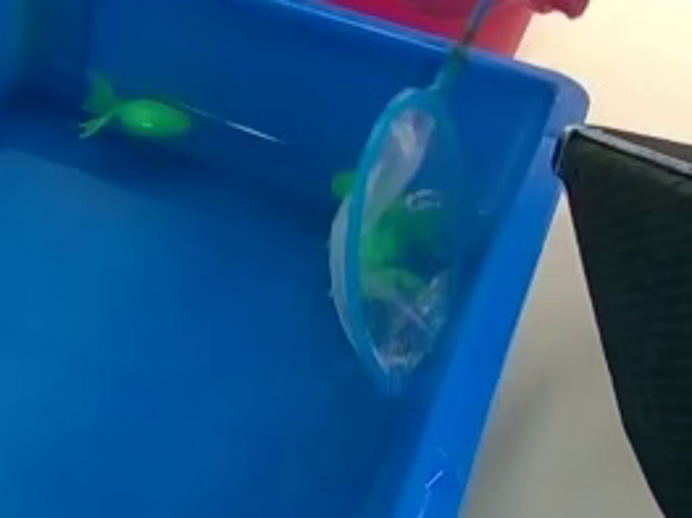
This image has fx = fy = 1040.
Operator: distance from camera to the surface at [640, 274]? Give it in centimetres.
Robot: 9.0 cm
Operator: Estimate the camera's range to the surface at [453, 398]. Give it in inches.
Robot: 7.9 in
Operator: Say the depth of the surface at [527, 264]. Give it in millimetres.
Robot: 234 mm
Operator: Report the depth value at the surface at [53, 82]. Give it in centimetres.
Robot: 34.4 cm
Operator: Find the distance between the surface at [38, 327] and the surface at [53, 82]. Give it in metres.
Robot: 0.100 m
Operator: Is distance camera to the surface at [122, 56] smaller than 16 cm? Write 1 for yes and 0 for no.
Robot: 0
